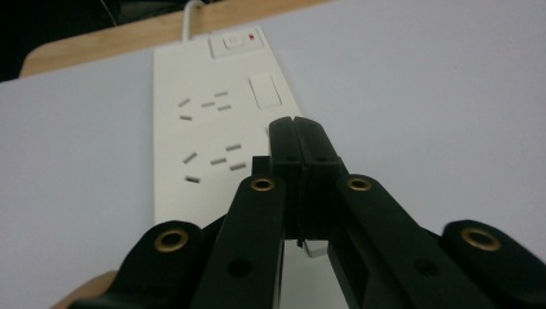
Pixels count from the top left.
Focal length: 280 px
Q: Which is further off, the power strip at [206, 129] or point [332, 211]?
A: power strip at [206, 129]
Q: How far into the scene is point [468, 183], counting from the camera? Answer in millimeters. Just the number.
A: 154
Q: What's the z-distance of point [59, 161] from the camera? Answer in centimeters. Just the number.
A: 19
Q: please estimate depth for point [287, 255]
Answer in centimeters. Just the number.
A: 11
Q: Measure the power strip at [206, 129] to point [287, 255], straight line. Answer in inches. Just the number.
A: 3
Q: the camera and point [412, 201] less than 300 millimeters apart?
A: Yes
